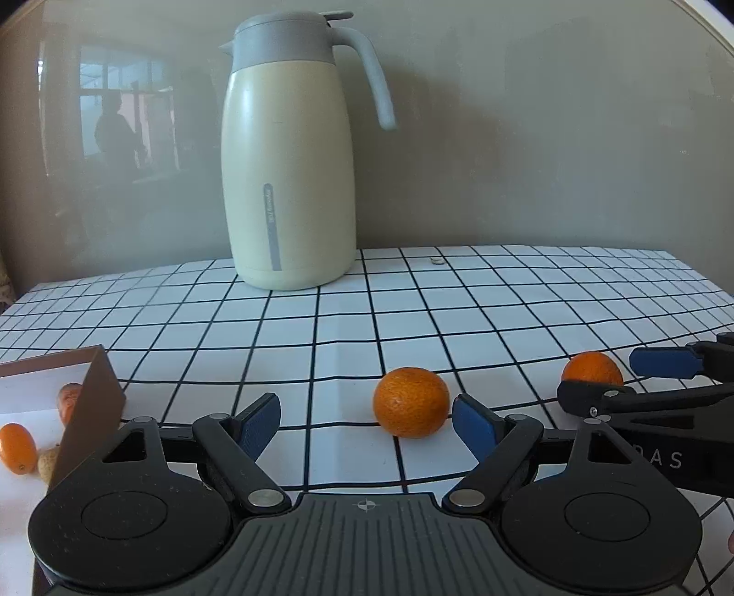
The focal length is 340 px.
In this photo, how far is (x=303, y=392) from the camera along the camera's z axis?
8.24 inches

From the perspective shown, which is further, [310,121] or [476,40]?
[476,40]

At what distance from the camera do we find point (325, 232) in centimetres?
31.0

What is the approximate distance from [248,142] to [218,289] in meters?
0.155

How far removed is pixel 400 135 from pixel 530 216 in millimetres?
218

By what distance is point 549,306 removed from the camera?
0.963 feet

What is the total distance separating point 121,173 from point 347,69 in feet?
1.093

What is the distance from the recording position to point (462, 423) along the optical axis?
12.4 centimetres

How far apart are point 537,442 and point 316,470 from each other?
114 millimetres

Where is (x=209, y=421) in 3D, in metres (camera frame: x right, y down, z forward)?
(-0.048, 0.032, 0.093)

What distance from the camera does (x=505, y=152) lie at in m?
0.393

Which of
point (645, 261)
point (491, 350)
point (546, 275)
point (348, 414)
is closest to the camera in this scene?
point (348, 414)

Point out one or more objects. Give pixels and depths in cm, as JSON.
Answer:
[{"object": "tall cream thermos jug", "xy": [288, 183], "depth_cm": 27.3}, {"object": "brown box", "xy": [90, 399], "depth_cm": 14.1}]

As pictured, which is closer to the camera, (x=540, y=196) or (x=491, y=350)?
(x=491, y=350)

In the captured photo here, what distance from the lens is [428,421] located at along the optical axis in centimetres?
16.0

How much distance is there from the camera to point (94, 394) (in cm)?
14.8

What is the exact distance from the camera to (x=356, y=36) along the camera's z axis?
23.6cm

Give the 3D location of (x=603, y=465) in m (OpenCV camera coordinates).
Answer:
(0.057, 0.036, 0.062)
